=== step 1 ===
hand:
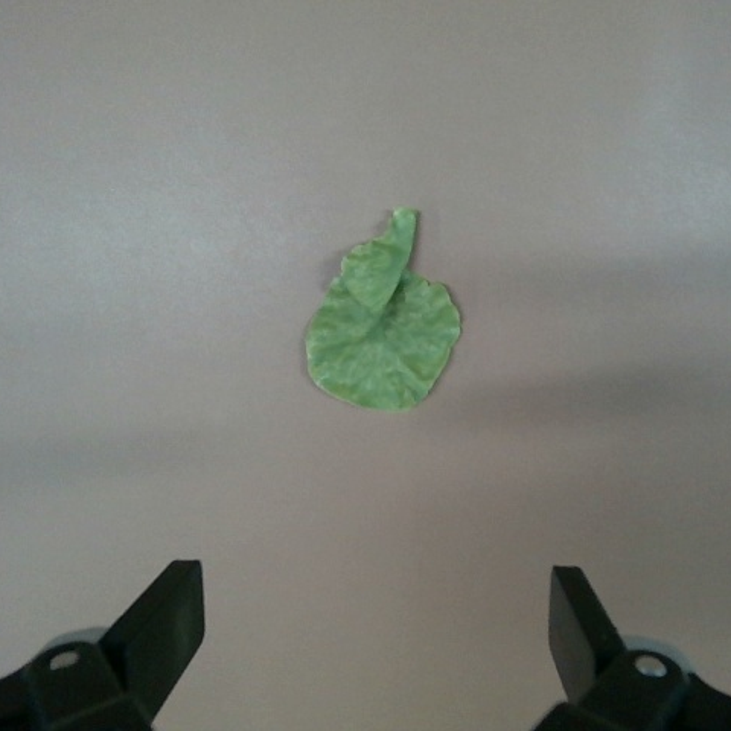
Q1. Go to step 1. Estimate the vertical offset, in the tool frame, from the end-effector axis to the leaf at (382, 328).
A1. up 7.0 cm

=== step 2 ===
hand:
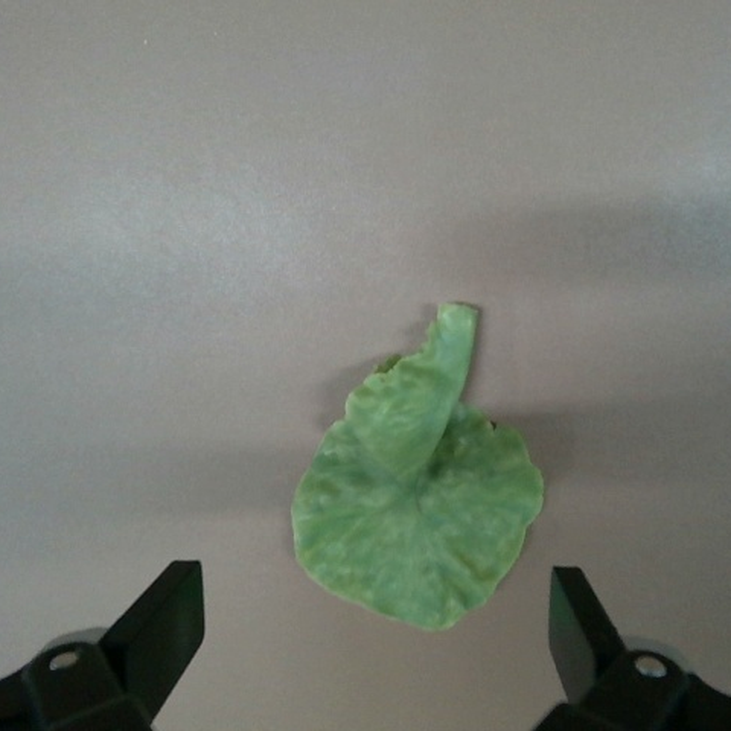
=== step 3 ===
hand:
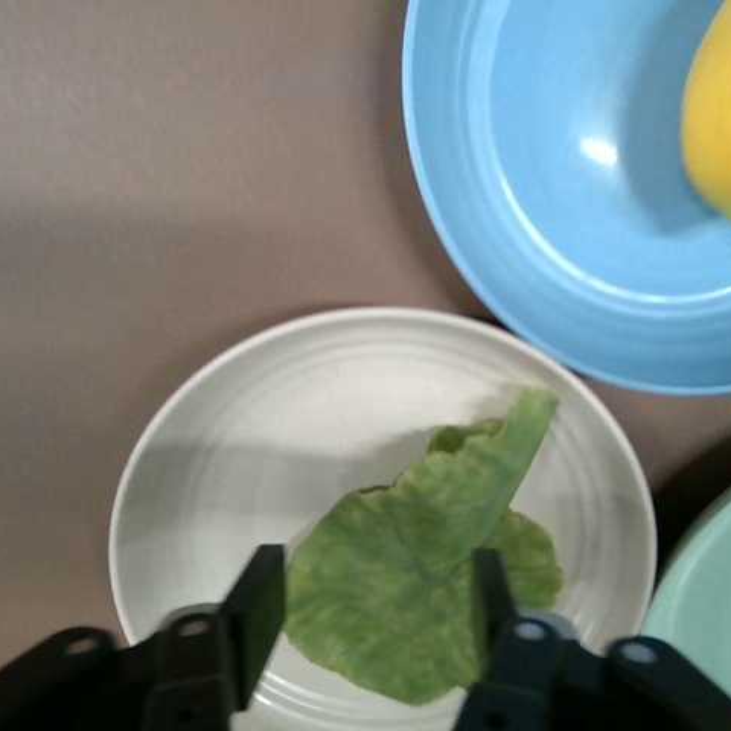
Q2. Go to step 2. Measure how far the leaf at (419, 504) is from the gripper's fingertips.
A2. 10.2 cm

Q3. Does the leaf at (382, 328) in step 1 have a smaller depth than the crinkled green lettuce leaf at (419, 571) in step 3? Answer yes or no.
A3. no

